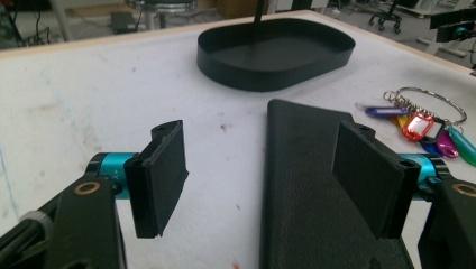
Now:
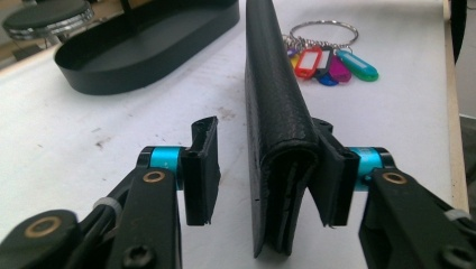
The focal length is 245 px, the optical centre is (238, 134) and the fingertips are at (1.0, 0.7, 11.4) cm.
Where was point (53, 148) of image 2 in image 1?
[184, 115]
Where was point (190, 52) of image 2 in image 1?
[303, 77]
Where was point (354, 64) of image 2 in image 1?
[463, 145]
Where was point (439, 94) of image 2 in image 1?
out of view
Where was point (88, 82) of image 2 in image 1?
[214, 69]
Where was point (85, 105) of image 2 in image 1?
[211, 89]
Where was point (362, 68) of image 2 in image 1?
[470, 152]
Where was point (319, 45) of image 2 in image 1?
[430, 115]
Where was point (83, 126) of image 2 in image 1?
[209, 106]
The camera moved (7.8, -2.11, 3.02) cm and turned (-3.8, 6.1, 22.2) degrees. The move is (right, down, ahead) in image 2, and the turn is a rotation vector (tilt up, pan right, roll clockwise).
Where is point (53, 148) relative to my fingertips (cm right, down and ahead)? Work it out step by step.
In image 1: (184, 115)
Lens distortion: small
Corrected for the turn = (184, 115) rotated by (3.8, -6.1, -22.2) degrees = (150, 126)
Parallax in x = 150 − 53 = 97 px
Pixels from centre = 150 − 238 = -88 px
Depth = (focal length × move right − pixels from centre × move ahead) ÷ parallax = (245 × 7.8 − (-88) × 3.02) ÷ 97 = (1911 − (-265.76)) ÷ 97 = 2176.76 ÷ 97 = 22.4 cm
Right of the camera ≈ -17.1 cm
Down from the camera ≈ 1.3 cm
From the fingertips = (right, down, depth) − fingertips = (-17.1, 1.3, 22.4) − (1.0, 0.7, 11.4) = (-18.1, 0.6, 11.0) cm
Is that point where the fingertips would close? no
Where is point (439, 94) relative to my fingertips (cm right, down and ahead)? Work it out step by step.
In image 1: out of view, so can't triangulate
Depth ≈ 22.5 cm
Right of the camera ≈ 18.8 cm
Down from the camera ≈ -3.7 cm
From the fingertips = (right, down, depth) − fingertips = (18.8, -3.7, 22.5) − (1.0, 0.7, 11.4) = (17.8, -4.4, 11.1) cm
Is that point where the fingertips would close? no
